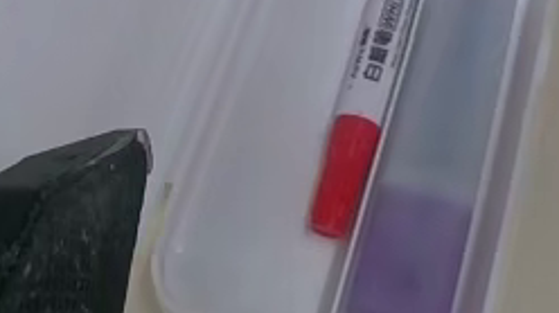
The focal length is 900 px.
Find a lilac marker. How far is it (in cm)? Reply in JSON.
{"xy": [413, 233], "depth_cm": 23.5}
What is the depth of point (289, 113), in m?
0.252
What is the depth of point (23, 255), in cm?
7.0
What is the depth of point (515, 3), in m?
0.274
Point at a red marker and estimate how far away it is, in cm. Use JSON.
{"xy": [393, 1], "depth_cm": 25.8}
